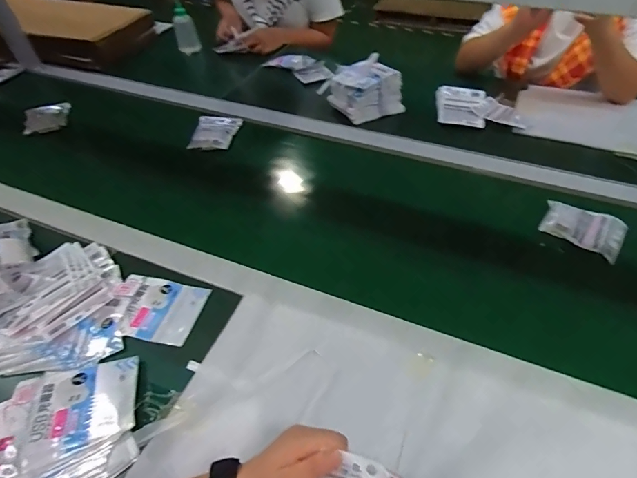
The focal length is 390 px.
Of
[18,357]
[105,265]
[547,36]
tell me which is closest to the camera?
[18,357]

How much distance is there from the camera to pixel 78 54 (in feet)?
3.773

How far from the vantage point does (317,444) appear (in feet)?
1.187

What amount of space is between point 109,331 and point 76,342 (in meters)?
0.041

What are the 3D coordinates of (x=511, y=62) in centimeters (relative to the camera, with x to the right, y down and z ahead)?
(54.3, -49.6, 105.2)

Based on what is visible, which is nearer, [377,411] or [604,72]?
[377,411]

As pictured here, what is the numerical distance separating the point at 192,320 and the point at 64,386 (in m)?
0.164

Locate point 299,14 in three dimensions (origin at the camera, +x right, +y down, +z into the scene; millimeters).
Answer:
(-59, -719, 1252)

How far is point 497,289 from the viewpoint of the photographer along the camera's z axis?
2.533 feet

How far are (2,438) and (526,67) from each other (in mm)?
1304

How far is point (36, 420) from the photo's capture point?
47.7cm

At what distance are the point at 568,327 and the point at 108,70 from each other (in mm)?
1402

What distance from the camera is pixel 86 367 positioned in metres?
0.526

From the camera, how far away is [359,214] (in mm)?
777

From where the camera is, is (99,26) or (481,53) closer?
(481,53)

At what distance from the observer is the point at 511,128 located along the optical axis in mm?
857

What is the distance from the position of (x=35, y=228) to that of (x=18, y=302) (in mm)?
158

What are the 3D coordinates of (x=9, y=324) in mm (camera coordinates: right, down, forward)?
(-436, 122, 583)

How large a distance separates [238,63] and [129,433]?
3.608 ft

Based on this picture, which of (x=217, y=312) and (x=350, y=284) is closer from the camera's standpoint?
(x=217, y=312)

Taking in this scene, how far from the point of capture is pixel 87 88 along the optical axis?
3.497ft

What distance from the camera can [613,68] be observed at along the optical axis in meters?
0.847

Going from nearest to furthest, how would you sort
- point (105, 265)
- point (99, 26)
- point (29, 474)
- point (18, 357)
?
point (29, 474)
point (18, 357)
point (105, 265)
point (99, 26)
